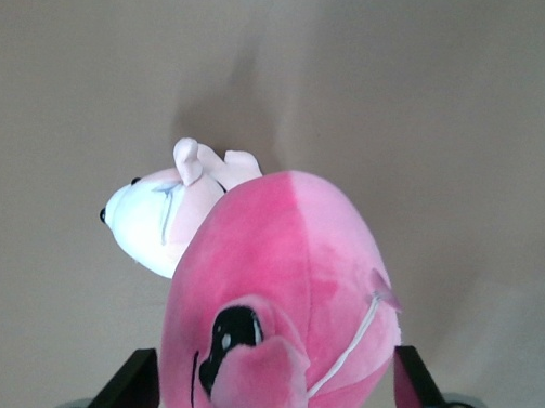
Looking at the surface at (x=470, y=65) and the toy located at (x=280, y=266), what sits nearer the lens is the toy located at (x=280, y=266).
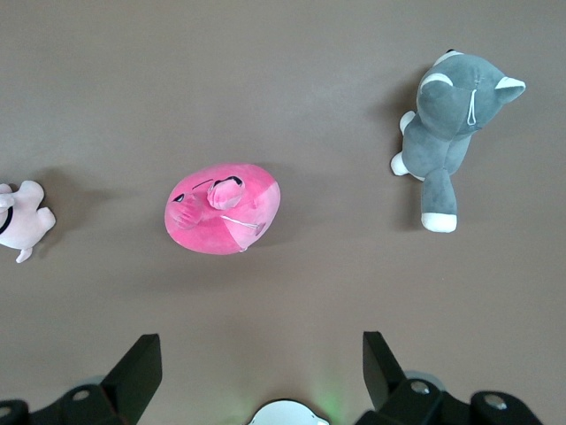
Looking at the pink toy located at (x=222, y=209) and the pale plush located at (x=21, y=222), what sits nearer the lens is the pink toy.
